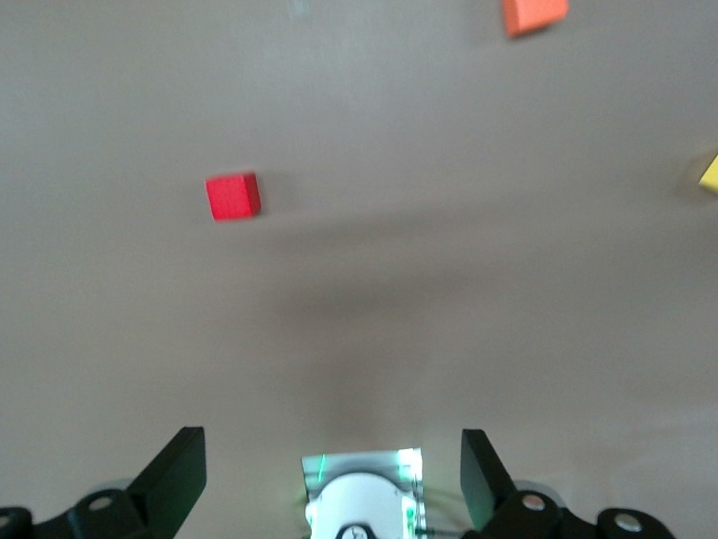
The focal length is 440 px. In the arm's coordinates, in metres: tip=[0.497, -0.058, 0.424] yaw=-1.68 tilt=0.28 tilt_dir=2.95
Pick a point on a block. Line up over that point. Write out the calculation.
Block: at (232, 193)
Going straight down, the gripper lands at: (360, 205)
Offset right in the picture ≈ -0.150 m
Offset up in the picture ≈ 0.027 m
Picture right, in the arm's axes = (cos(yaw), sin(yaw)) = (cos(-1.68), sin(-1.68)) = (-0.109, -0.994)
Picture up, in the arm's axes = (-sin(yaw), cos(yaw)) = (0.994, -0.109)
Move = offset right × picture right + offset up × picture up = -0.150 × (-0.109, -0.994) + 0.027 × (0.994, -0.109) = (0.043, 0.146) m
Goal = tip + move = (0.497, -0.058) + (0.043, 0.146) = (0.540, 0.088) m
Length of the move = √(0.043² + 0.146²) = 0.152 m
Lined up before moving (within 0.02 m)? 0.152 ≥ 0.02, so no
